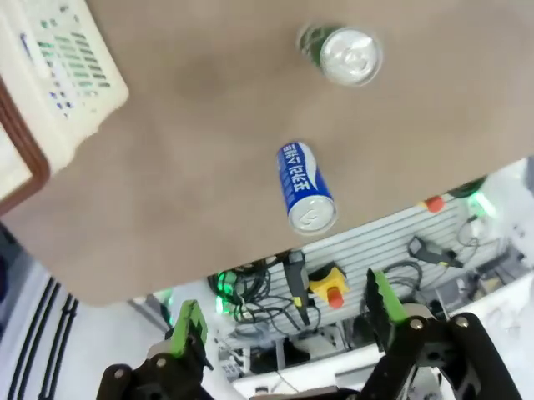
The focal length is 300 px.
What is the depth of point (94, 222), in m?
0.456
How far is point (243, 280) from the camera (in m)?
0.718
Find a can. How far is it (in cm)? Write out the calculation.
Position in the image: (310, 206)
Opposite edges: (283, 192), (325, 183)
Span in pixels = sqrt((325 - 283)^2 + (192 - 183)^2) = 43 px
Actual span ≈ 4.6 cm
Depth = focal length * actual span / span in pixels = 300 * 4.6 / 43 = 32.1 cm
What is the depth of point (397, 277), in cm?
80.5
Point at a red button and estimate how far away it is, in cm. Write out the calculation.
Position in the image: (336, 300)
Opposite edges: (331, 287), (338, 308)
Span in pixels = sqrt((338 - 331)^2 + (308 - 287)^2) = 22 px
Actual span ≈ 5.5 cm
Depth = focal length * actual span / span in pixels = 300 * 5.5 / 22 = 75.0 cm
